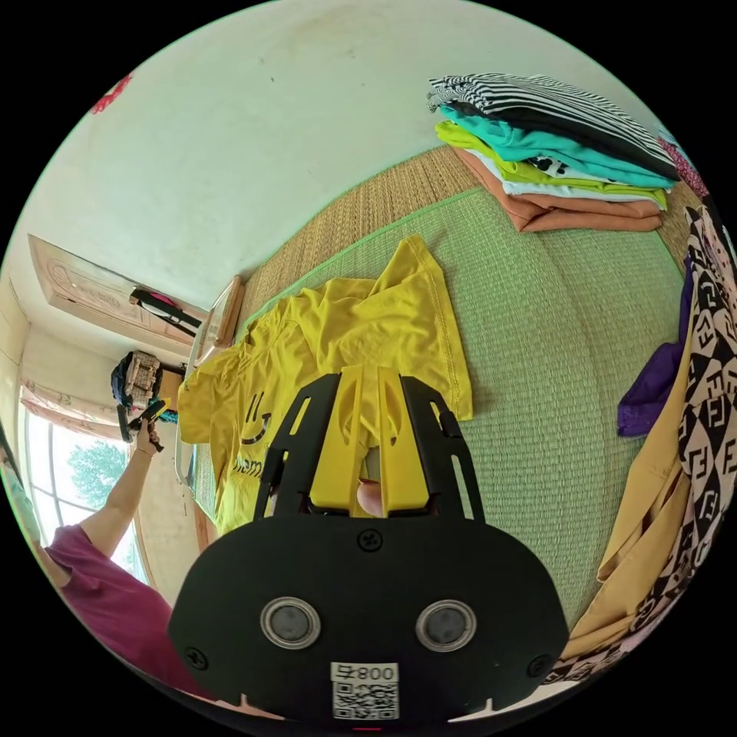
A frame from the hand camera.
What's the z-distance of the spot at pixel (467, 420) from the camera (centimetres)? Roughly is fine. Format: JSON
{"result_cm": 21}

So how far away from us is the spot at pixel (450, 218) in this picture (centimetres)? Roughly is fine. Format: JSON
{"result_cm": 29}

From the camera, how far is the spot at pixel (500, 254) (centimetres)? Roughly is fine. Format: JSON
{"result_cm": 23}

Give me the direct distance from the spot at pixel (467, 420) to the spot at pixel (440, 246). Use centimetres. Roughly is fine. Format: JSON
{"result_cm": 26}

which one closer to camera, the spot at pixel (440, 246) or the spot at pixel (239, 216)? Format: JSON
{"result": "spot at pixel (440, 246)"}

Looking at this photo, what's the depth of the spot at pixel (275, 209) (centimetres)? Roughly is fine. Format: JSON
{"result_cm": 54}

